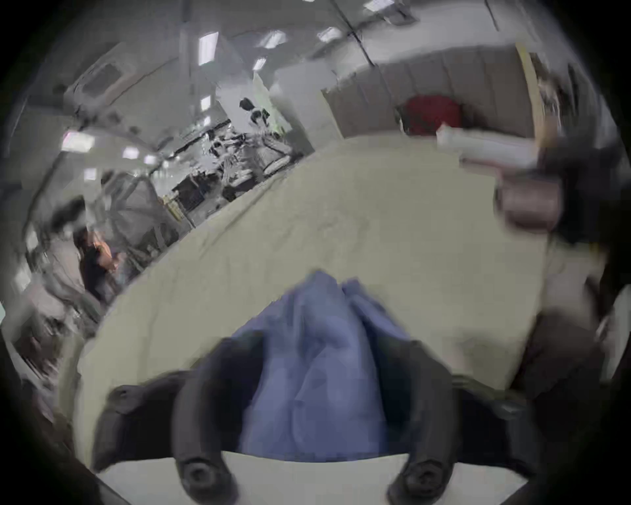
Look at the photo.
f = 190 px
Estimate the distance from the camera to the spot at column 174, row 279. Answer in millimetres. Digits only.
451
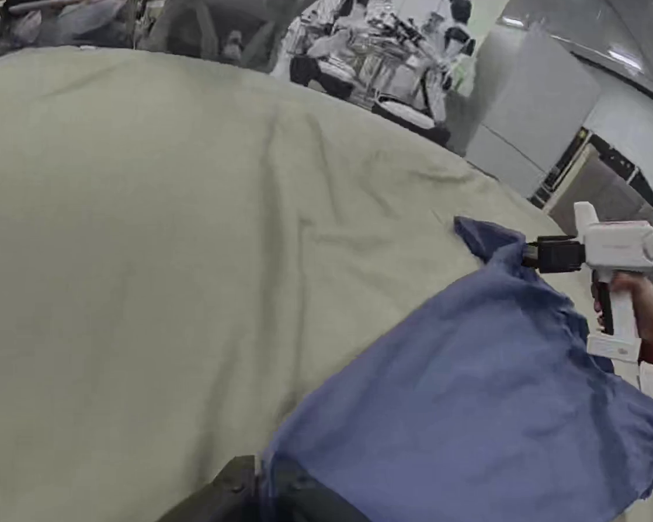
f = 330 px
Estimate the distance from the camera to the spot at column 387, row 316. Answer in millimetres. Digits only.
258
